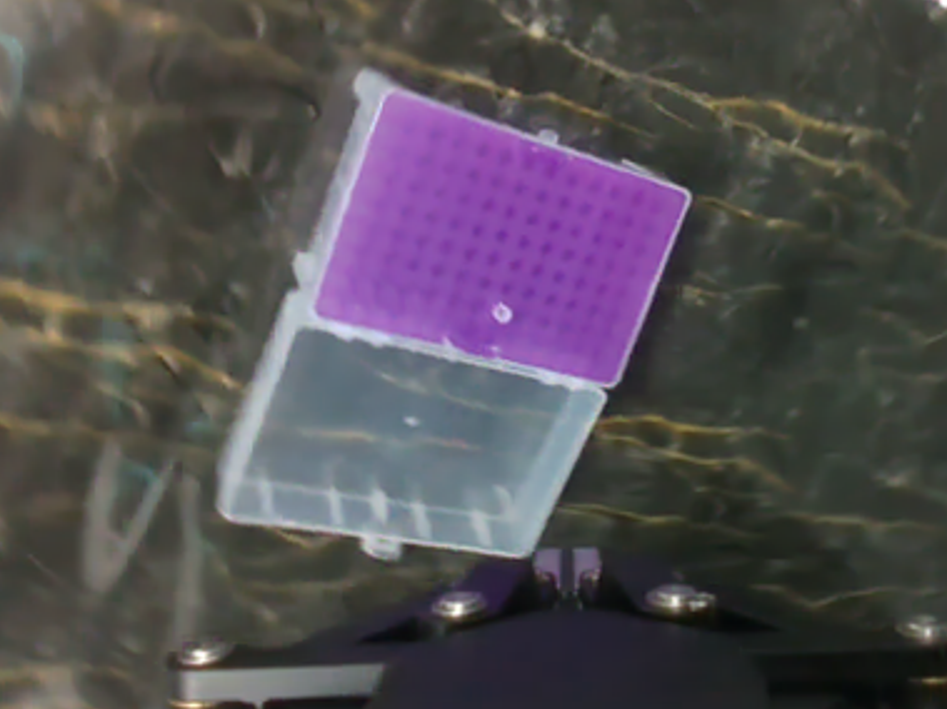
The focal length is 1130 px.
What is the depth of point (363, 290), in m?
0.382
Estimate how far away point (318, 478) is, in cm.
43.4
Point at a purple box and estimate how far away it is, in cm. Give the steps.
Location: (500, 245)
Opposite edges: (460, 350), (533, 138)
Span in the image = √((533 − 460)² + (350 − 138)²) = 224 px
Physical span ≈ 8.0 cm
Distance from the camera = focal length × physical span / span in the image = 1130 × 8.0 / 224 = 40.4 cm
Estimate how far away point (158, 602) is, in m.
0.437
